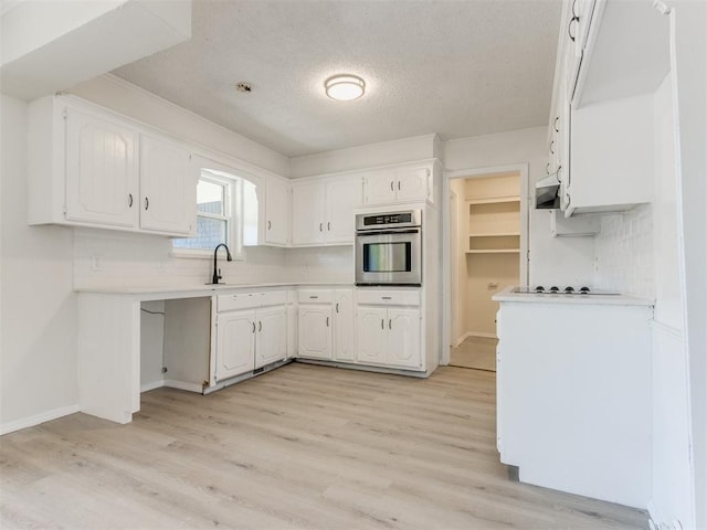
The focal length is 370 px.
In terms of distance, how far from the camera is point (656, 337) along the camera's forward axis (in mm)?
1604

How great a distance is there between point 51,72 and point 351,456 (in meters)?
2.88

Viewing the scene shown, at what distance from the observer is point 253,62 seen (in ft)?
8.90

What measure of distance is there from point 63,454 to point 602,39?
3.25 metres

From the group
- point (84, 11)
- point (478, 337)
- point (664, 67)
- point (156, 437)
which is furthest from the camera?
point (478, 337)

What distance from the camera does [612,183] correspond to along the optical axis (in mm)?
1827

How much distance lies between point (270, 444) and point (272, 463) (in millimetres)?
231

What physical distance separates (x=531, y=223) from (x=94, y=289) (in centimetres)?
408

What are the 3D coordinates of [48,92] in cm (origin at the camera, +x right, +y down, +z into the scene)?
(-201, -114, 245)

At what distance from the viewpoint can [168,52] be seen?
2611 mm

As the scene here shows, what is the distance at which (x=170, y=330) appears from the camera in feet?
11.4

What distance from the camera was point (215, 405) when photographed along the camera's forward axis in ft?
9.71

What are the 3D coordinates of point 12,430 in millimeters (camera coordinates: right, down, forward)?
(-2246, 1089, 2445)

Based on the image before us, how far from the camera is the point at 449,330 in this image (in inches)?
175

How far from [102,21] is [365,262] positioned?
2917mm

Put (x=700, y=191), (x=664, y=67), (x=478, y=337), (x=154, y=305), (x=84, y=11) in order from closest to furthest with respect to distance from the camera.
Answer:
(x=700, y=191)
(x=664, y=67)
(x=84, y=11)
(x=154, y=305)
(x=478, y=337)

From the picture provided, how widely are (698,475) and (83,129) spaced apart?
138 inches

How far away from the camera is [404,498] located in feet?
5.70

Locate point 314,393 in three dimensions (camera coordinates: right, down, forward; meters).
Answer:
(-0.35, 1.14, 3.29)

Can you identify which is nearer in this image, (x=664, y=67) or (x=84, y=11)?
(x=664, y=67)

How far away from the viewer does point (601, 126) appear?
1854 mm

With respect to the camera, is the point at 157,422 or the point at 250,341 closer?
the point at 157,422
